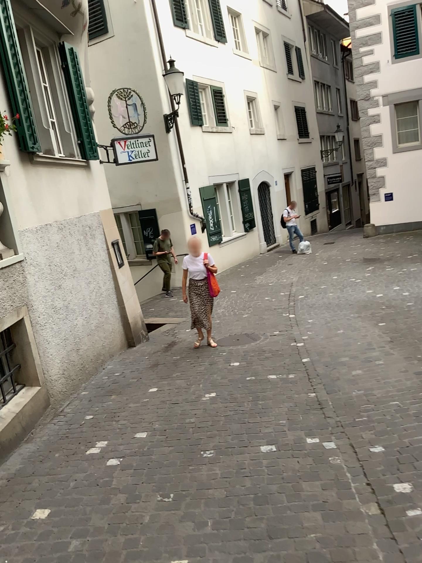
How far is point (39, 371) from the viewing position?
4.46m

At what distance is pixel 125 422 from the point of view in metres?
4.16

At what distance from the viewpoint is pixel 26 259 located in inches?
177

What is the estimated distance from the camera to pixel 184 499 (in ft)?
9.26

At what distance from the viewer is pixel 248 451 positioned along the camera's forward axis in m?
3.36

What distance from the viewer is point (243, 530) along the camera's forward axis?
8.16 feet

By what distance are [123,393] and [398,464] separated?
294cm

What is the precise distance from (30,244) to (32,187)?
61cm

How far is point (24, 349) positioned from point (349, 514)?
10.4 ft

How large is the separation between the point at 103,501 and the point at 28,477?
29.7 inches

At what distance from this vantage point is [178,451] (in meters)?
3.48

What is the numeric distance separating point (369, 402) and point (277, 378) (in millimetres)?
1150

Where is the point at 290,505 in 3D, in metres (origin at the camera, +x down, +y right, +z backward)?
(1.27, 0.44, -2.65)

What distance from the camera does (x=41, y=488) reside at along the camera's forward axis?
3.14m

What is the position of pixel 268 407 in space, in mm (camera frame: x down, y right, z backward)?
(1127, 500, -4168)

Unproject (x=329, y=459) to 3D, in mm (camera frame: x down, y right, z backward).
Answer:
(1192, 782, -3115)

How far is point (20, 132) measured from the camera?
453 cm
